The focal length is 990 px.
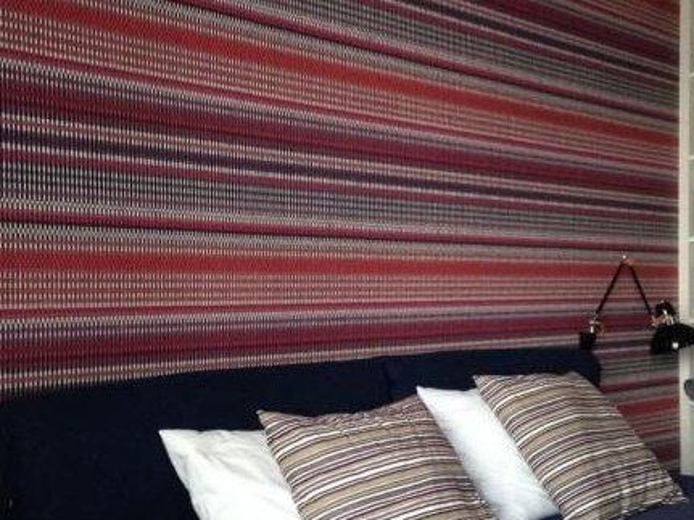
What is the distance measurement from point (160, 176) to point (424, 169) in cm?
94

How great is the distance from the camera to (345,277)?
108 inches

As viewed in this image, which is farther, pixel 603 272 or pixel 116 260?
pixel 603 272

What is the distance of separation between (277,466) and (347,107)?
3.73 feet

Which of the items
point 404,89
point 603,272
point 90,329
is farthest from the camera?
point 603,272

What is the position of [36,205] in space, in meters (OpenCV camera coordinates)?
(-0.66, -0.12, 2.10)

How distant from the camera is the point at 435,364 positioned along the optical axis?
8.89 ft

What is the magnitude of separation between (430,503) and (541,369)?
3.89 ft

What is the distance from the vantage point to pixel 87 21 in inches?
86.1

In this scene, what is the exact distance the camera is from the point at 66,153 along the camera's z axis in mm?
2151

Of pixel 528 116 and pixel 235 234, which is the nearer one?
pixel 235 234

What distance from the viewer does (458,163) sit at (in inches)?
121

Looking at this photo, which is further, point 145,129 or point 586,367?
point 586,367

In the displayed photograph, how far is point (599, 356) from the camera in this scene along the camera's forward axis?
143 inches

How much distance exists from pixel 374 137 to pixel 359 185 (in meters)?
0.15

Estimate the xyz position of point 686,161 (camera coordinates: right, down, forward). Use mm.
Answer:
(1372, -397, 4024)

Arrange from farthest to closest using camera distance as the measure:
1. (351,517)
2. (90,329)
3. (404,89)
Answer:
(404,89)
(90,329)
(351,517)

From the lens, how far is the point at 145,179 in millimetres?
2283

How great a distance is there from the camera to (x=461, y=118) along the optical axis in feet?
10.1

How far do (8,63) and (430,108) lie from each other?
134 centimetres

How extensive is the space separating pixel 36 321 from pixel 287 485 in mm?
644

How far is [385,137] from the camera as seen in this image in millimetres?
2853

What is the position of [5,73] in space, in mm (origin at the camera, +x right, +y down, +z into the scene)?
(-710, -389, 2055)
